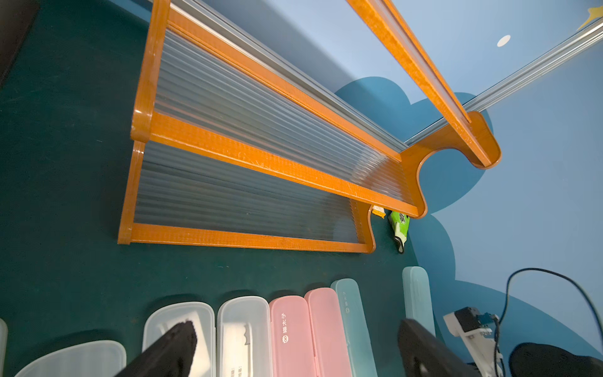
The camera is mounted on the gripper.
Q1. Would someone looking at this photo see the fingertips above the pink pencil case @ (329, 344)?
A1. Yes.

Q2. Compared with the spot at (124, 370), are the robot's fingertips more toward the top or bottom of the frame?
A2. The robot's fingertips are nearer the top of the frame than the spot at (124, 370).

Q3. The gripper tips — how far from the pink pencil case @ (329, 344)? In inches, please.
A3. Distance is 12.9 inches.

